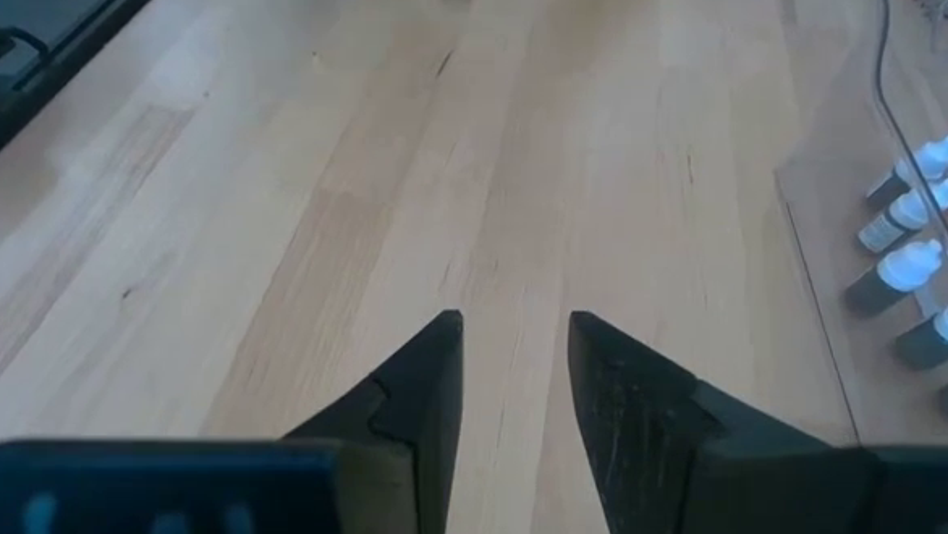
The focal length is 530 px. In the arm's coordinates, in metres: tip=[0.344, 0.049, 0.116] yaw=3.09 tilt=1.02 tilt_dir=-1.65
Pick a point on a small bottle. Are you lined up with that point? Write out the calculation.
Small bottle: at (906, 269)
Spot straight below the gripper: (484, 496)
Gap right in the image ≈ 0.188 m
Gap up in the image ≈ 0.086 m
Image right, in the arm's axes = (cos(yaw), sin(yaw)) = (cos(3.09), sin(3.09)) = (-0.999, 0.052)
Image up, in the arm's axes = (-sin(yaw), cos(yaw)) = (-0.052, -0.999)
Move = gap right × image right + gap up × image up = 0.188 × (-0.999, 0.052) + 0.086 × (-0.052, -0.999) = (-0.192, -0.076) m
Goal = tip + move = (0.344, 0.049) + (-0.192, -0.076) = (0.152, -0.027) m
Distance to move = √((-0.192)² + (-0.076)²) = 0.206 m
Lined up (within 0.02 m)? 0.206 ≥ 0.02, so no
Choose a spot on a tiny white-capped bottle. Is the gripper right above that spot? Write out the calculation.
Tiny white-capped bottle: at (934, 156)
Spot straight below the gripper: (484, 496)
Gap right in the image ≈ 0.225 m
Gap up in the image ≈ 0.148 m
Image right, in the arm's axes = (cos(yaw), sin(yaw)) = (cos(3.09), sin(3.09)) = (-0.999, 0.052)
Image up, in the arm's axes = (-sin(yaw), cos(yaw)) = (-0.052, -0.999)
Move = gap right × image right + gap up × image up = 0.225 × (-0.999, 0.052) + 0.148 × (-0.052, -0.999) = (-0.232, -0.136) m
Goal = tip + move = (0.344, 0.049) + (-0.232, -0.136) = (0.112, -0.087) m
Distance to move = √((-0.232)² + (-0.136)²) = 0.269 m
Lined up (within 0.02 m)? 0.269 ≥ 0.02, so no
